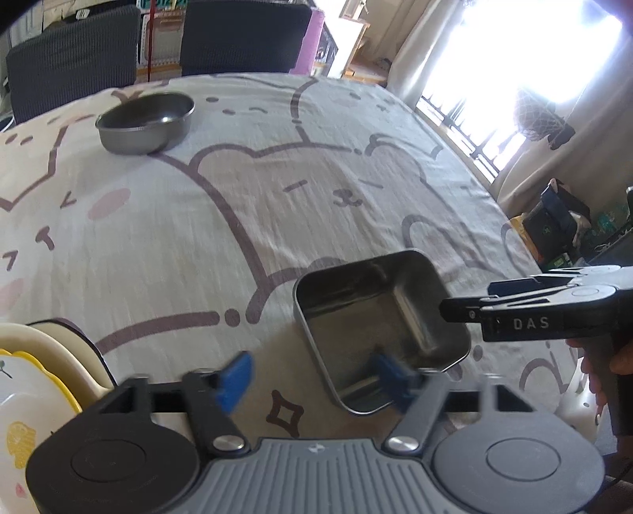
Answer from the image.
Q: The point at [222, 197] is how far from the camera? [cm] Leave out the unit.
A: 27.6
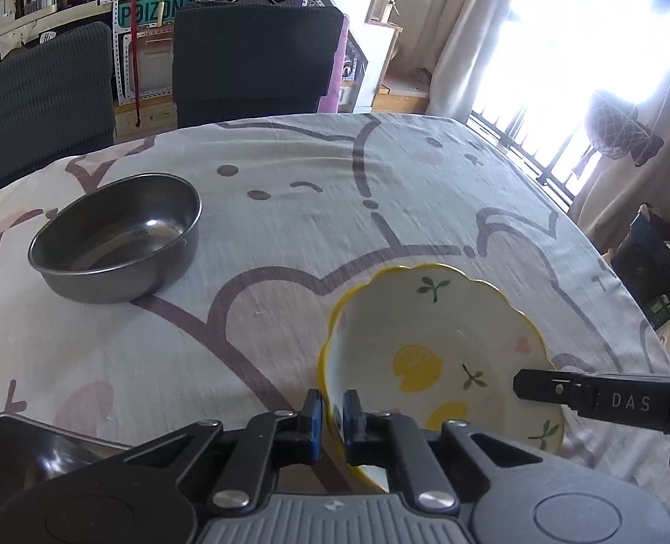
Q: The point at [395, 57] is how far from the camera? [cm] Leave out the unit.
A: 248.8
